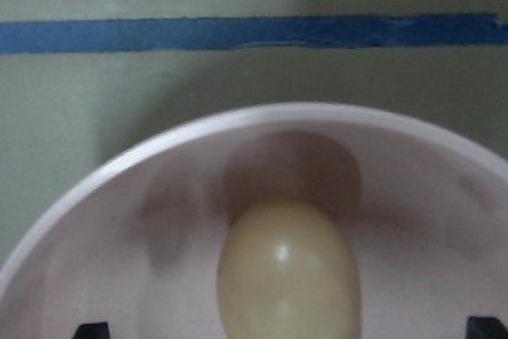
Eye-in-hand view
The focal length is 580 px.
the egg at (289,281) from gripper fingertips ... 1.5 centimeters
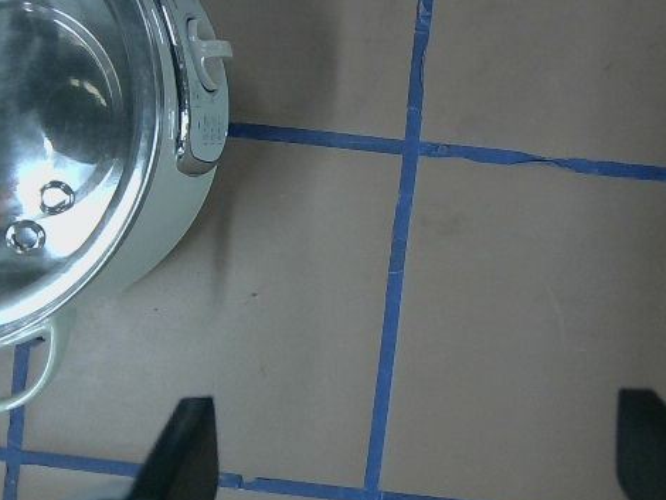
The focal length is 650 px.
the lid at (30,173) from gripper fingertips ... 32.5 centimeters
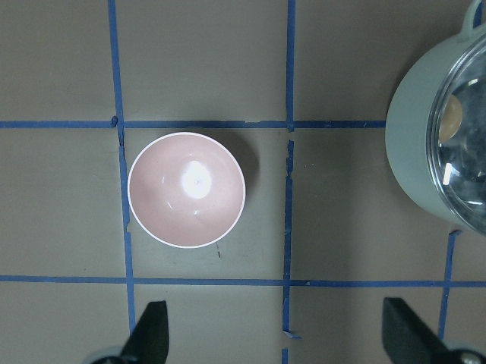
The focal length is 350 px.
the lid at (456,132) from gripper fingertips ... 39.6 centimeters
